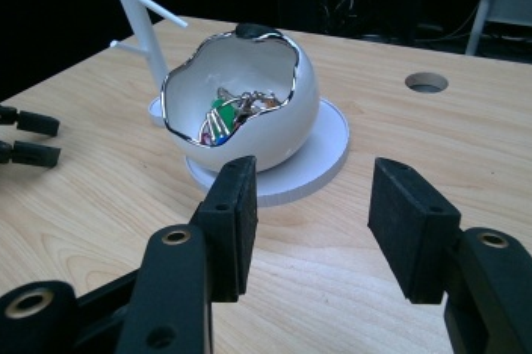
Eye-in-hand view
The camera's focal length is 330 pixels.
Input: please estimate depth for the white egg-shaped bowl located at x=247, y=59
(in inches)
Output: About 12.8 in.
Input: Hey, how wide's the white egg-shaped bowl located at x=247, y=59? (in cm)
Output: About 12.2 cm.
